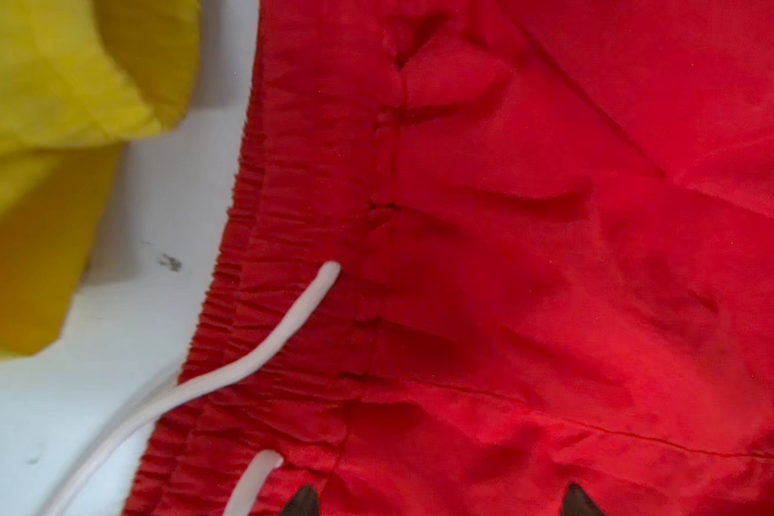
If the gripper and the white drawstring at x=241, y=368 were listed in the camera's left-to-right order, would the white drawstring at x=241, y=368 come first?
[a] no
[b] yes

[b] yes

Hooking the yellow cloth at x=52, y=53 and towing it leftward across the picture would take it which way, toward the centre or away from the centre?
[a] away from the centre
[b] toward the centre

[a] away from the centre

